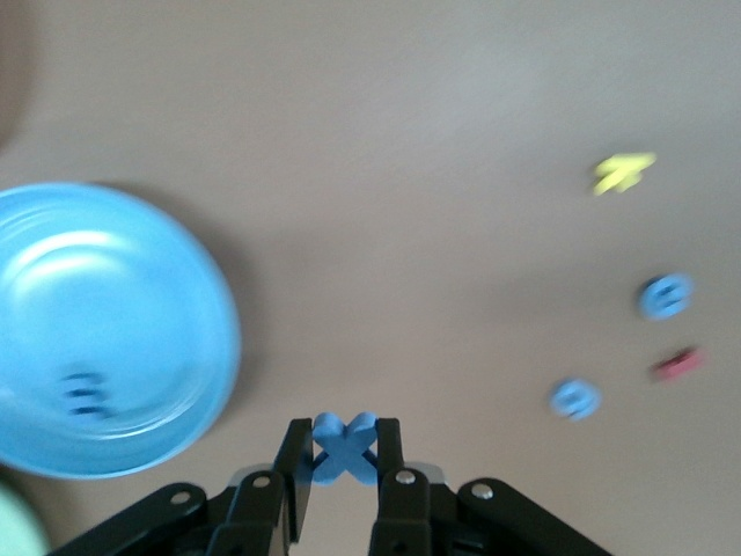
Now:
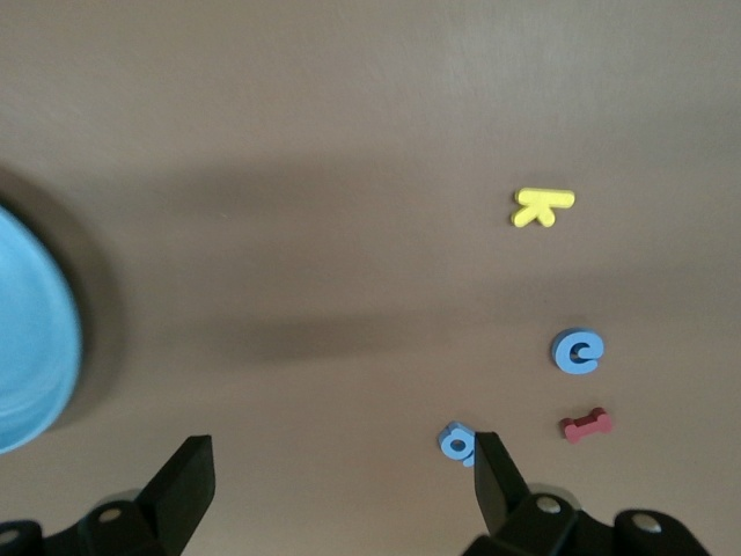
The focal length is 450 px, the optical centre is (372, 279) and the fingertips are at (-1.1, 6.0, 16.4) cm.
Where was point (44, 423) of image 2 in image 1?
[203, 424]
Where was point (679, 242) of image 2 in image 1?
out of view
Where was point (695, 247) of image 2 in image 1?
out of view
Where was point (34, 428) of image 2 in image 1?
[191, 430]
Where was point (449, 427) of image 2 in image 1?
[561, 383]
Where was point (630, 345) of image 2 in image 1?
[708, 284]
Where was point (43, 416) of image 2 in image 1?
[200, 418]
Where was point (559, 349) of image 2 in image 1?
[650, 295]
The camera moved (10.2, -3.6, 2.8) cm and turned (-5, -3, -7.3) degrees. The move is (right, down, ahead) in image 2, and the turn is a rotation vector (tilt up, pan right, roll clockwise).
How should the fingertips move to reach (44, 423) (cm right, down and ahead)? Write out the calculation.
Same point in image 1: (203, 424)
Lens distortion: small
With the camera's turn undone = (203, 424) rotated by (5, 3, 7.3) degrees = (219, 360)
Disparity in x = 219 - 44 = 175 px
Pixels from centre = 219 - 372 = -153 px
Depth = (focal length · move right - pixels from centre · move ahead) / disparity = (450 · 10.2 - (-153) · 2.8) / 175 = (4590 - (-428.4)) / 175 = 5018.4 / 175 = 28.7 cm
Right of the camera ≈ -21.2 cm
Down from the camera ≈ 9.3 cm
From the fingertips = (right, down, depth) - fingertips = (-21.2, 9.3, 28.7) - (-1.1, 6.0, 16.4) = (-20.1, 3.3, 12.3) cm
Between the fingers? no
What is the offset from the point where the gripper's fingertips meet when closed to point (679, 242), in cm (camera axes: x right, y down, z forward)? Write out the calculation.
Same point in image 1: out of view, so can't triangulate
Estimated depth ≈ 27.8 cm
Right of the camera ≈ 19.2 cm
Down from the camera ≈ -2.3 cm
From the fingertips = (right, down, depth) - fingertips = (19.2, -2.3, 27.8) - (-1.1, 6.0, 16.4) = (20.3, -8.3, 11.4) cm
Between the fingers? no
